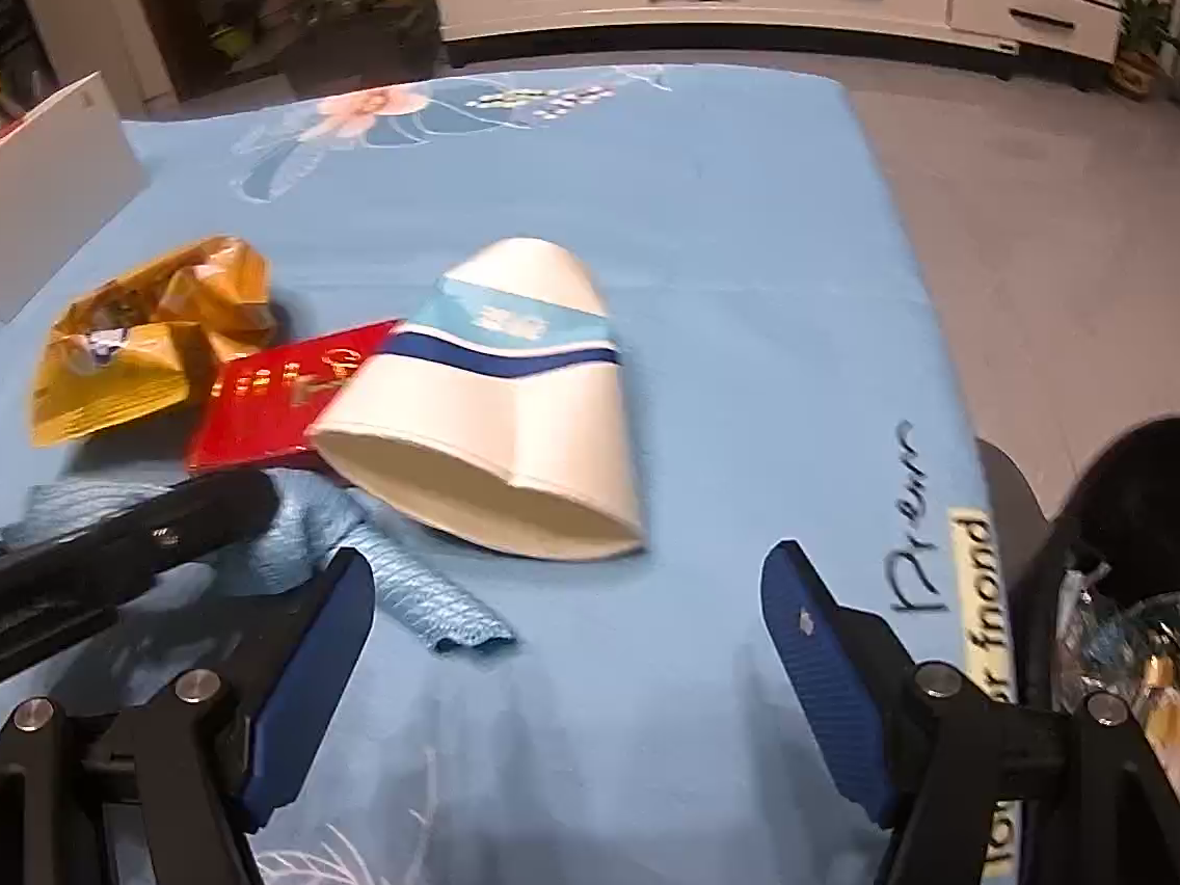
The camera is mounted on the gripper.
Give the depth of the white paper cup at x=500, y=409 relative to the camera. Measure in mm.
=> 164 millimeters
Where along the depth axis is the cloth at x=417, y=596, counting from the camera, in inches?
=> 6.5 inches
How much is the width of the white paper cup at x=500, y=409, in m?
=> 0.091 meters
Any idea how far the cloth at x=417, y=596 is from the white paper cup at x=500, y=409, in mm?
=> 56 millimeters
